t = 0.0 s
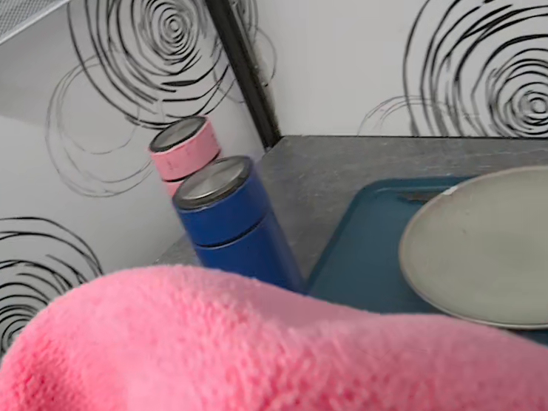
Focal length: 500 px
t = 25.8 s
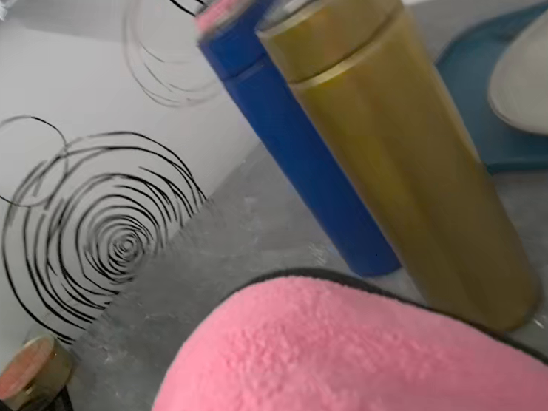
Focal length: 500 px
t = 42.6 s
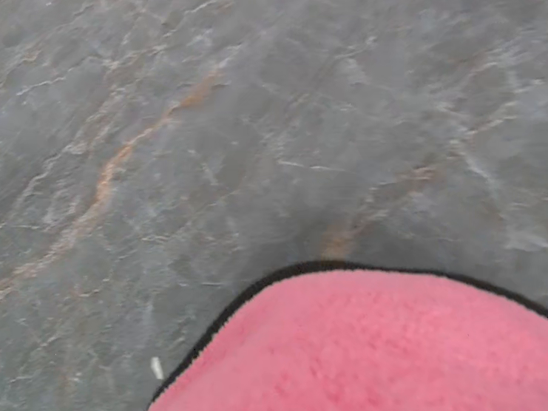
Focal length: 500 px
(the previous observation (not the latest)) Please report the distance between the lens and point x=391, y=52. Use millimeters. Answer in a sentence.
The depth is 240 millimetres.
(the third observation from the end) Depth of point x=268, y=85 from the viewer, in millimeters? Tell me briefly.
920 millimetres.
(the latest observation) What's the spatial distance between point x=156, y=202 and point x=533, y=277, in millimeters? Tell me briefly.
Close to 151 millimetres.
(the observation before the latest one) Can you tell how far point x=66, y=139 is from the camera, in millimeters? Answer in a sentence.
I'd estimate 680 millimetres.
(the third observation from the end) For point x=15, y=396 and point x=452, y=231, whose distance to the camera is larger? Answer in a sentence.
Point x=452, y=231 is more distant.
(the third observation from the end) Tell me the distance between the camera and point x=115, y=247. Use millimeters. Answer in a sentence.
It's 753 millimetres away.
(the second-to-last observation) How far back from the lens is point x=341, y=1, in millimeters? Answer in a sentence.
Point x=341, y=1 sits about 225 millimetres away.
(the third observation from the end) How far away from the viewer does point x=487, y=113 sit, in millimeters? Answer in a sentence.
It's 696 millimetres away.
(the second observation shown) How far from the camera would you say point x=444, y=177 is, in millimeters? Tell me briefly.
274 millimetres.
